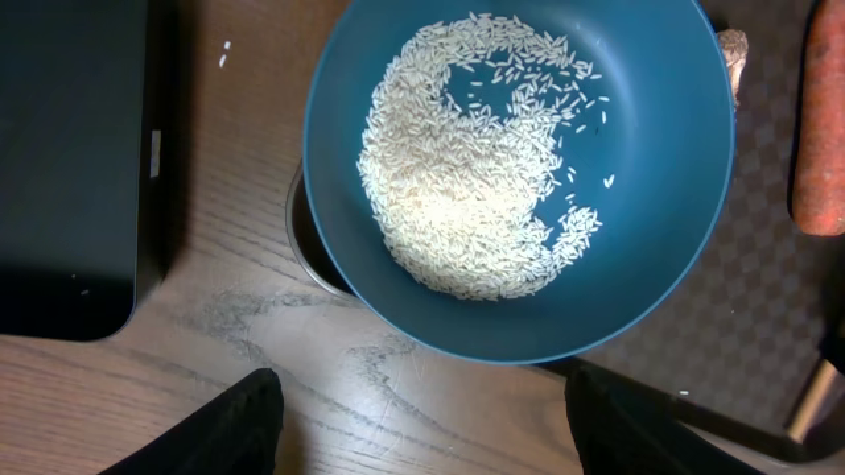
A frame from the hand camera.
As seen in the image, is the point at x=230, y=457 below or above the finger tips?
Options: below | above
below
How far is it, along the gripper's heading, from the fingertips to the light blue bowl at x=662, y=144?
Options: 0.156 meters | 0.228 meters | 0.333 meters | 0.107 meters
0.156 meters
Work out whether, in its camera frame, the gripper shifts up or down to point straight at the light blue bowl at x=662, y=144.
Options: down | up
up
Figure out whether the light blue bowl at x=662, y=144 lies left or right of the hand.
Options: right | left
right
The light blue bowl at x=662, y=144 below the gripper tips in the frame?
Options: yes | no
no
